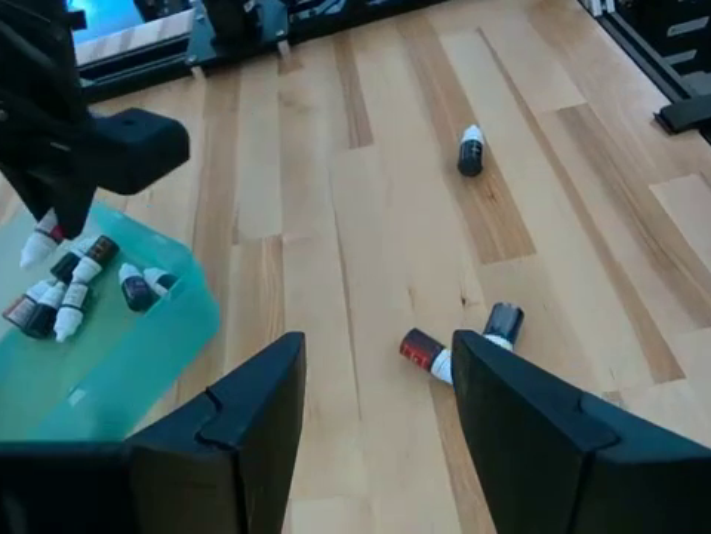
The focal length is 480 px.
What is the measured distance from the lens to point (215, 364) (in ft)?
1.063

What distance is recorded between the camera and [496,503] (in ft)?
0.271

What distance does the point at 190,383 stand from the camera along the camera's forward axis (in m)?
0.319

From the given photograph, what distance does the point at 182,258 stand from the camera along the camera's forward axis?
0.313 metres

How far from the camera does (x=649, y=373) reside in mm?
264

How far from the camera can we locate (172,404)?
313 mm

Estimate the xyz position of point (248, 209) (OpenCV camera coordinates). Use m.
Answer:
(-0.093, -0.049, 0.411)

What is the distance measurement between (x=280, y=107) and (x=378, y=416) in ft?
1.132

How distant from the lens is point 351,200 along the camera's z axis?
1.287ft

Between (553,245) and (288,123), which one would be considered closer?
(553,245)

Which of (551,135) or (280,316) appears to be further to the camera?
(551,135)

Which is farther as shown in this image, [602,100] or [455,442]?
[602,100]

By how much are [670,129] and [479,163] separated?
14.3 cm

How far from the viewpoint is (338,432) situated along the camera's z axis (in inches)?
10.97

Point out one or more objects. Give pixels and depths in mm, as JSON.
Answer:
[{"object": "loose bottles", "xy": [424, 355], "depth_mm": 279}]

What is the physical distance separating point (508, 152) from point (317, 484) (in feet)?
0.935

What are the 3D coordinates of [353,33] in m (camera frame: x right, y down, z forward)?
(-0.003, -0.271, 0.558)

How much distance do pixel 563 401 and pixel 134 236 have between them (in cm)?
34.9
